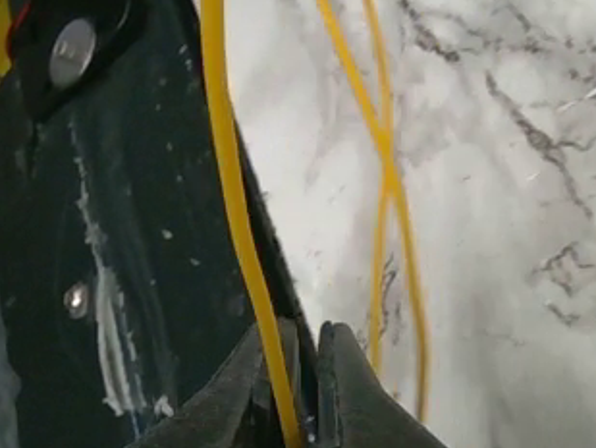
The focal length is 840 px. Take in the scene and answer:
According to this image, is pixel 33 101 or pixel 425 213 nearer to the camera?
pixel 425 213

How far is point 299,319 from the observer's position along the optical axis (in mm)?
228

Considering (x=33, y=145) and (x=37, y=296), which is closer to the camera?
(x=37, y=296)

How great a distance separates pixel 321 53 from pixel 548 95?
7.9 cm

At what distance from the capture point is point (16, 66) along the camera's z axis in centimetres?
37.1

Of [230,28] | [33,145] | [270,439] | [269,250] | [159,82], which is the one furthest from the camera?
[33,145]

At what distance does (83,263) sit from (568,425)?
0.186 metres

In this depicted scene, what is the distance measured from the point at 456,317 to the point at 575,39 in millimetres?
70

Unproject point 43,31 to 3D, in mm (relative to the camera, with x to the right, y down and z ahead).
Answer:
(-105, -80, 353)

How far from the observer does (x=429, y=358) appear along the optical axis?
0.197m

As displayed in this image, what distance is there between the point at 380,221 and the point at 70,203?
14.4 centimetres

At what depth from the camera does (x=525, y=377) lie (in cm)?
17.9

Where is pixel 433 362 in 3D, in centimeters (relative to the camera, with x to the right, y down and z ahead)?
(3.2, 3.2, 19.6)

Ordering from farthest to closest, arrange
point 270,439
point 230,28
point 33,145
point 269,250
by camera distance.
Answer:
point 33,145 > point 230,28 > point 269,250 > point 270,439

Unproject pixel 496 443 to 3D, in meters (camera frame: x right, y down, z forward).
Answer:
(0.043, 0.048, 0.180)

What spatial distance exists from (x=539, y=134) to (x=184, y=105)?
0.138 m

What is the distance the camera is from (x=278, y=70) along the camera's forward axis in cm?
25.9

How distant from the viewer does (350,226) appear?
0.224 metres

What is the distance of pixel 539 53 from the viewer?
0.196 meters

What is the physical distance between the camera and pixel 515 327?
0.601ft

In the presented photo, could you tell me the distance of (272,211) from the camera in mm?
245

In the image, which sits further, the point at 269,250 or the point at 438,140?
the point at 269,250

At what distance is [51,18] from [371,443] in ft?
1.001
